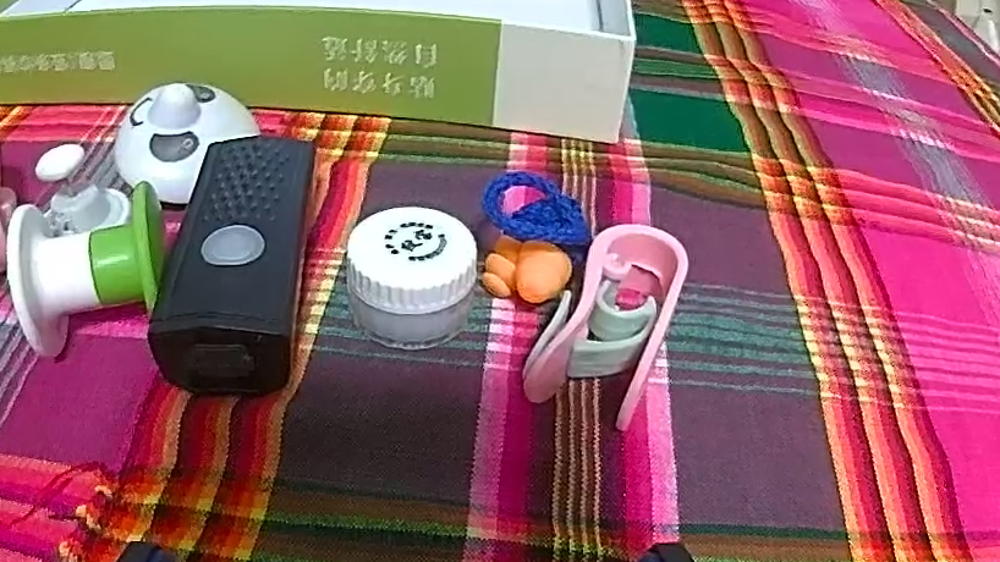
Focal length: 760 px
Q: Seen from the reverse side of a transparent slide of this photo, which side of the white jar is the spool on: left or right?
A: right
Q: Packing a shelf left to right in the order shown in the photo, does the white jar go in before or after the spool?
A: after
